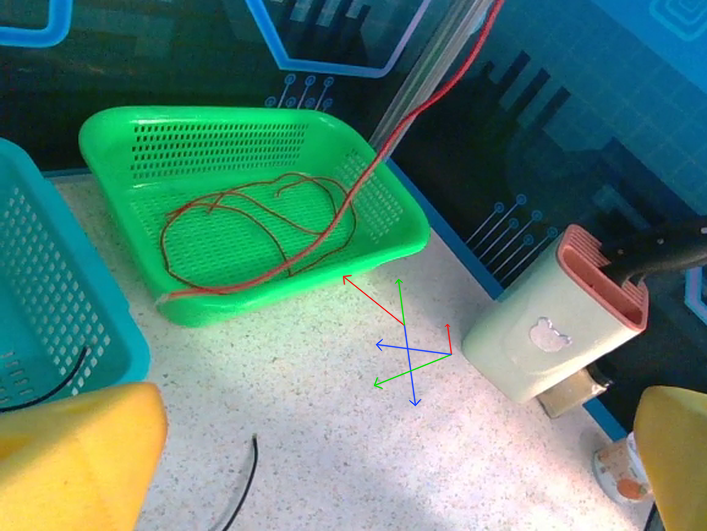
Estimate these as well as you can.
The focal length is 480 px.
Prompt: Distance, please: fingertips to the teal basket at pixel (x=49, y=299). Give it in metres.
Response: ~0.398 m

